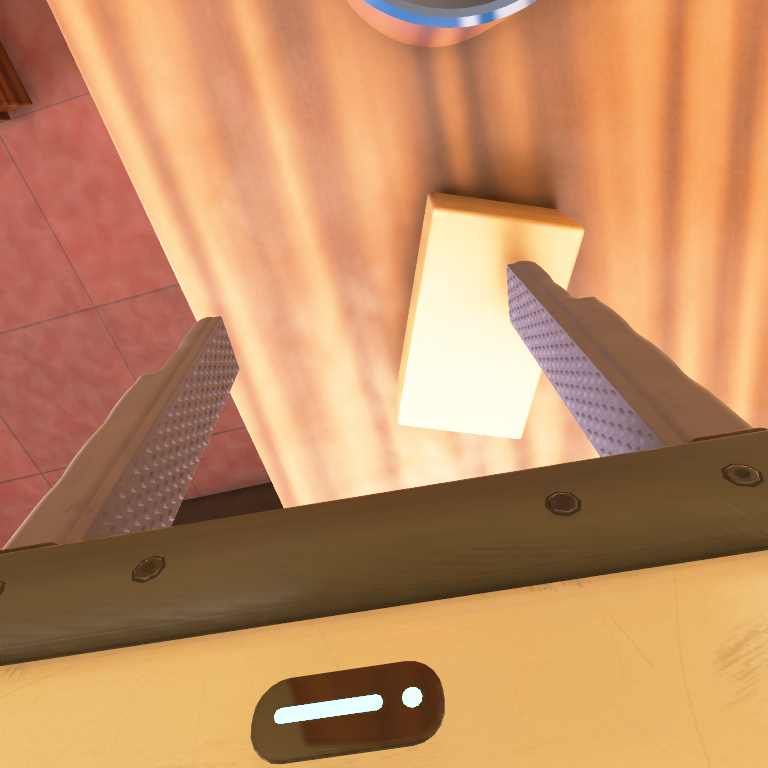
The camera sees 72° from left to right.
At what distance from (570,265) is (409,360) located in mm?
76

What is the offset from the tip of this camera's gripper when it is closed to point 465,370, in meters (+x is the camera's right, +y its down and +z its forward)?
(0.042, 0.020, 0.027)

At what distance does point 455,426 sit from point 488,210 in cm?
9.7

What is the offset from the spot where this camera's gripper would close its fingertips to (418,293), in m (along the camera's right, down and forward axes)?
(0.021, -0.012, 0.013)

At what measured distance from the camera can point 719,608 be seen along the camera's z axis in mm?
54

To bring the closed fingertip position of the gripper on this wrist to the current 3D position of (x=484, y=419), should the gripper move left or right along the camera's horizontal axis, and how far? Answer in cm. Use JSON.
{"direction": "right", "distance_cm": 5.3}

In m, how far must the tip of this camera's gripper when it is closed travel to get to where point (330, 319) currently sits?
0.06

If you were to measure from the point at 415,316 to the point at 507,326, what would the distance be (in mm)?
39

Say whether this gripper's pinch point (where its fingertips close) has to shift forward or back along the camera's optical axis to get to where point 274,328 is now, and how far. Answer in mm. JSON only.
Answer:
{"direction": "forward", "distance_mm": 62}

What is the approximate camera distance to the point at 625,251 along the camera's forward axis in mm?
247

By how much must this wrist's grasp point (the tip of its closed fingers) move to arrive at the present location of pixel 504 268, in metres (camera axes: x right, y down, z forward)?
(0.055, -0.021, 0.005)

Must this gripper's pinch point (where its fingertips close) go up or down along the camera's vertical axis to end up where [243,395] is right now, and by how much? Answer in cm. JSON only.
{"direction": "down", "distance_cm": 3.2}

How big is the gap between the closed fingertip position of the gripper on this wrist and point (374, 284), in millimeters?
55

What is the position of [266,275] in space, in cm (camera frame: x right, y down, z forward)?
(-5.7, -5.3, 25.6)

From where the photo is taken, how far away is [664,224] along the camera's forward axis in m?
0.24

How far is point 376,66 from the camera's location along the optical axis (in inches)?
8.41

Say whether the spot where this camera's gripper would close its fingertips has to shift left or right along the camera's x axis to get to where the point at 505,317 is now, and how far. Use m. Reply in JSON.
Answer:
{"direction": "right", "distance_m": 0.057}

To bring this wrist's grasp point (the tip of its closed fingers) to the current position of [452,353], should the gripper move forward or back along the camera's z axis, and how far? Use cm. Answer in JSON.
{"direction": "forward", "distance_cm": 2.3}

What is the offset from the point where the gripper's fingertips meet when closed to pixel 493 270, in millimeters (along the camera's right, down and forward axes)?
(50, -20, 5)

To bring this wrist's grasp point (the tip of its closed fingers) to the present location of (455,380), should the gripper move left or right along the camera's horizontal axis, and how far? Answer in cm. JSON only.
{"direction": "right", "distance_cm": 3.8}
